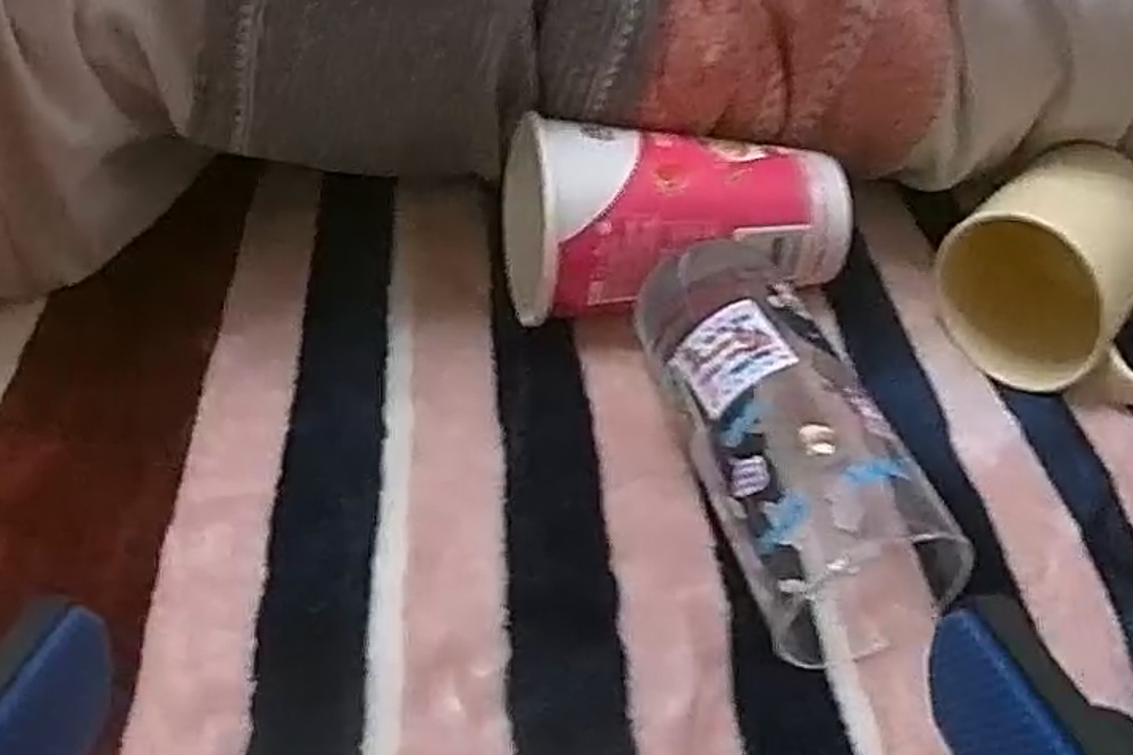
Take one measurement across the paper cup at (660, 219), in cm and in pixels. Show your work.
Physical size: about 13.5 cm
Opposite edges: (503, 219), (851, 219)
Apparent size = 851 - 503 = 348 px
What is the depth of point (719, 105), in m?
0.360
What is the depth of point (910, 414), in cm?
34.4
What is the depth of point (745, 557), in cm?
27.2
